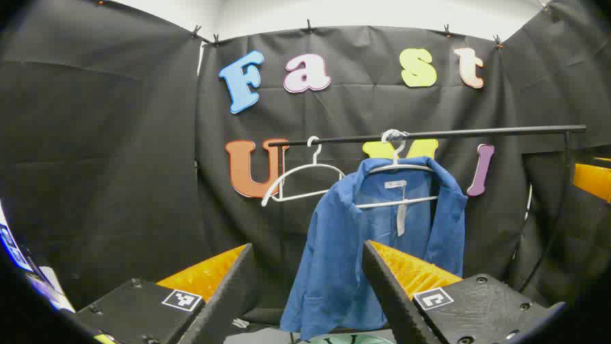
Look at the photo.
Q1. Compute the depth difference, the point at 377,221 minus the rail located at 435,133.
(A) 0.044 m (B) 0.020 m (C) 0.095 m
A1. (C)

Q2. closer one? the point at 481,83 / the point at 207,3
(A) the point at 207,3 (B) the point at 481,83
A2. (B)

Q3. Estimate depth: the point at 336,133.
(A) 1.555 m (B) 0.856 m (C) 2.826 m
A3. (B)

